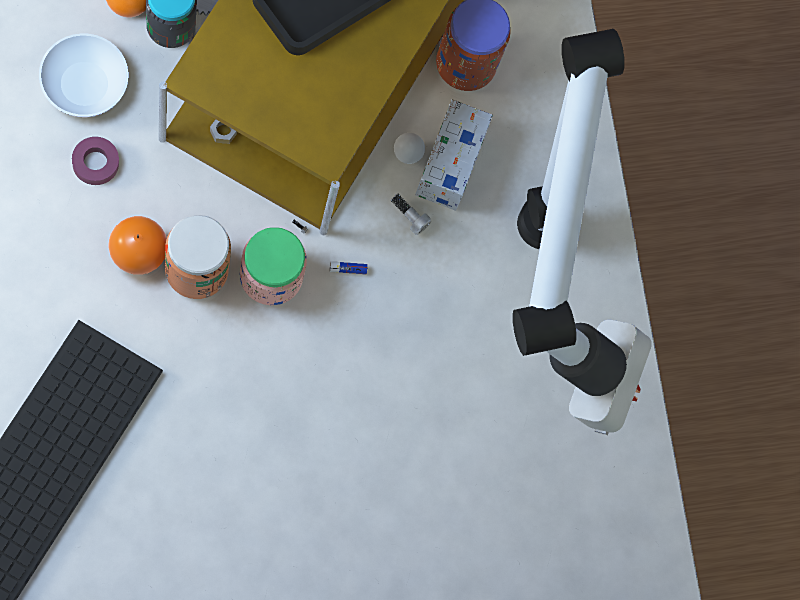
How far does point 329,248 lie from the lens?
9.709 ft

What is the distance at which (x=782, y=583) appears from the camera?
143.92 inches

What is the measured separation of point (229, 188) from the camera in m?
2.966

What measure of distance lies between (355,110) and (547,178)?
0.265 m

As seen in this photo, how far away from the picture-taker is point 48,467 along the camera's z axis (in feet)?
9.260

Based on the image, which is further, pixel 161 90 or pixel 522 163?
pixel 522 163

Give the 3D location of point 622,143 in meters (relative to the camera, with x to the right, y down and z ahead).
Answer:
(0.390, -0.274, 3.833)

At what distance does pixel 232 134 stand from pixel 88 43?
0.771ft

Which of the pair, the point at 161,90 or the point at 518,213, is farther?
the point at 518,213

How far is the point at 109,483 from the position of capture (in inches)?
111.91

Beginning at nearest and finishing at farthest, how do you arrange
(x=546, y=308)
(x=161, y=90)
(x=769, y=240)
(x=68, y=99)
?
(x=546, y=308) → (x=161, y=90) → (x=68, y=99) → (x=769, y=240)

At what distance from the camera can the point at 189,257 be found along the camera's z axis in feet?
9.212

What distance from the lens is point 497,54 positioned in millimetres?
2926

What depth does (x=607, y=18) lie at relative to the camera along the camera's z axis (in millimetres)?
3894

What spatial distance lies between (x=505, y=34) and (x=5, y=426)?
838 millimetres

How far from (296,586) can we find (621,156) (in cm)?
128.3

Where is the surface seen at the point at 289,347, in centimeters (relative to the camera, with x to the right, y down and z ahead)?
(-14.7, 6.3, 291.7)
